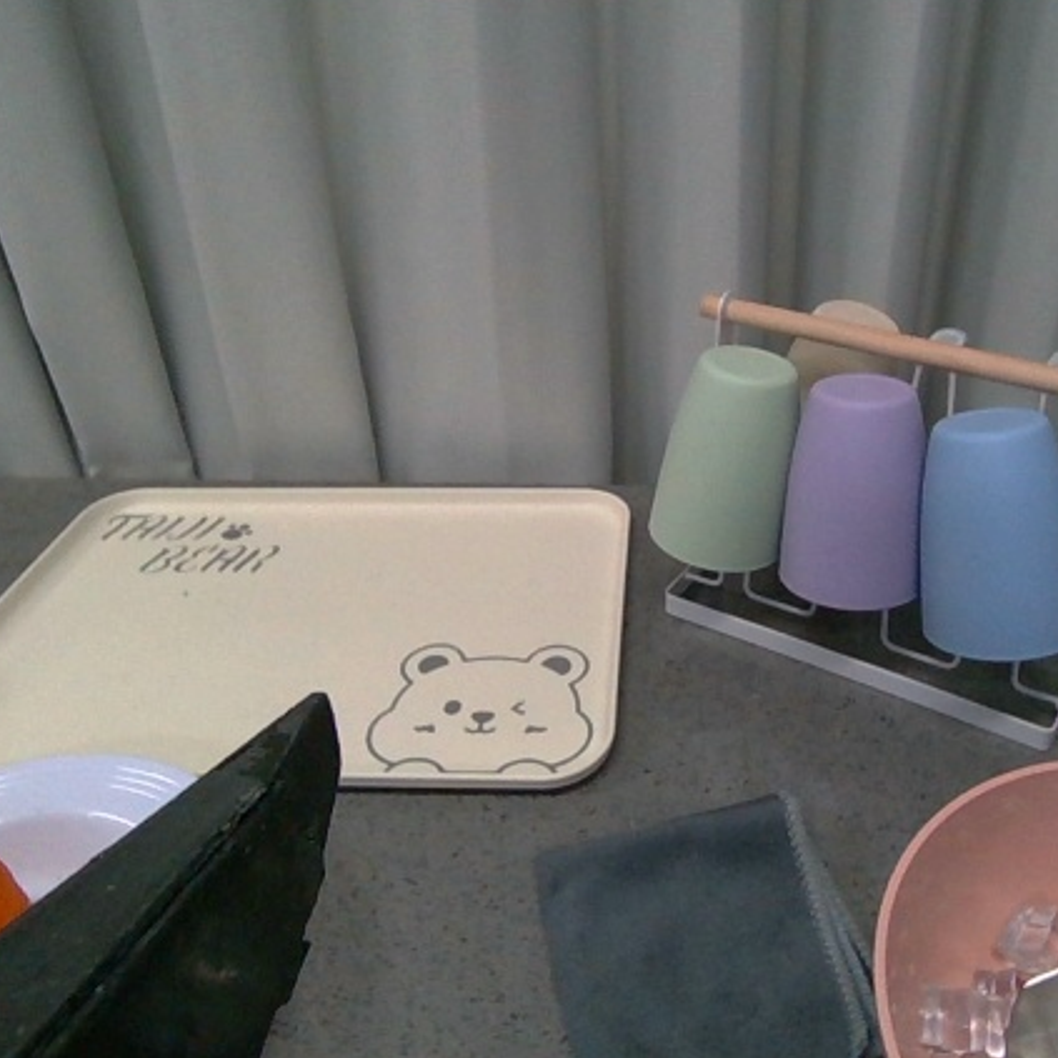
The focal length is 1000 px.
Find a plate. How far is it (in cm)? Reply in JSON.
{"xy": [51, 814], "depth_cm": 44.0}
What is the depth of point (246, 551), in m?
0.673
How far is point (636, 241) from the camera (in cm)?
68.1
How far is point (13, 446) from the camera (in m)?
0.743
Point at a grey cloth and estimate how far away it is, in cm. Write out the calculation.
Pixel: (706, 951)
Edges: (558, 999), (852, 926)
Apparent span = sqrt((852 - 558)^2 + (999 - 926)^2) = 303 px
Physical span ≈ 12.2 cm
Depth = focal length * physical span / apparent span = 1000 * 12.2 / 303 = 40.3 cm
